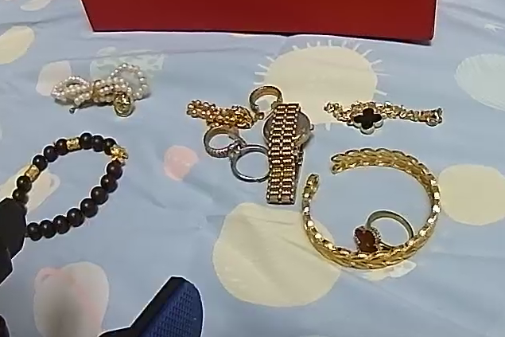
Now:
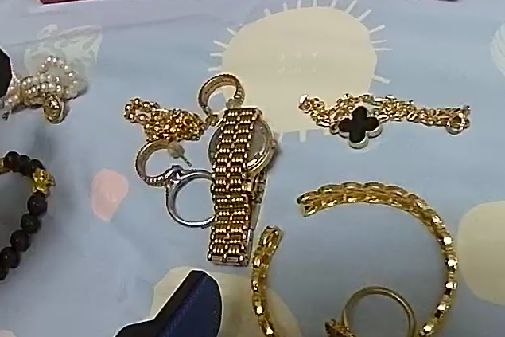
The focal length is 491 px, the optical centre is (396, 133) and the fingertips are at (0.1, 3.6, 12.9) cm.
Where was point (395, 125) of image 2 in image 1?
[391, 120]
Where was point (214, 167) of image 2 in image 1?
[269, 141]
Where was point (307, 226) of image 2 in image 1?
[335, 177]
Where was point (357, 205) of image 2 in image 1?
[369, 165]
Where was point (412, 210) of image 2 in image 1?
[407, 166]
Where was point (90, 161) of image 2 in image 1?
[161, 140]
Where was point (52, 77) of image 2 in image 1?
[125, 80]
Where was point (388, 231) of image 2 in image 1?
[392, 177]
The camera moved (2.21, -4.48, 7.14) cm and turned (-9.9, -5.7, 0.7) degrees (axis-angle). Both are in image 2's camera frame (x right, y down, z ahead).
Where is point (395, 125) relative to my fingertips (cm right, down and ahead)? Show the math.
Same point in image 1: (391, 120)
Lens distortion: small
Without the rotation = (391, 120) rotated by (9.9, 5.7, -0.7) degrees = (440, 33)
Disparity in y = 33 − 125 = -92 px
Pixels from centre = 33 − 133 = -100 px
Depth = (focal length × move down − pixels from centre × move ahead) / disparity = (491 × (-4.48) − (-100) × 7.14) / (-92) = (-2199.68 − (-714)) / (-92) = -1485.68 / (-92) = 16.1 cm
Right of the camera = (x − centre x) × depth / focal length = (395 − 396) × 16.1 / 491 = 0.0 cm
Down from the camera = (y − centre y) × depth / focal length = (125 − 133) × 16.1 / 491 = -0.3 cm
Offset = (right, down, depth) − fingertips = (0.0, -0.3, 16.1) − (0.1, 3.6, 12.9) = (-0.1, -3.9, 3.2) cm
Between the fingers? no
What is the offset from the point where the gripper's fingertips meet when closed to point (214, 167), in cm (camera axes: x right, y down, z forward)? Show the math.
Same point in image 1: (269, 141)
Lens distortion: small
Without the rotation = (269, 141) rotated by (9.9, 5.7, -0.7) degrees = (318, 57)
Disparity in y = 57 − 167 = -110 px
Pixels from centre = 57 − 133 = -76 px
Depth = (focal length × move down − pixels from centre × move ahead) / disparity = (491 × (-4.48) − (-76) × 7.14) / (-110) = (-2199.68 − (-542.64)) / (-110) = -1657.04 / (-110) = 15.1 cm
Right of the camera ≈ -5.9 cm
Down from the camera ≈ 1.1 cm
Offset = (right, down, depth) − fingertips = (-5.9, 1.1, 15.1) − (0.1, 3.6, 12.9) = (-6.0, -2.5, 2.2) cm
Between the fingers? no
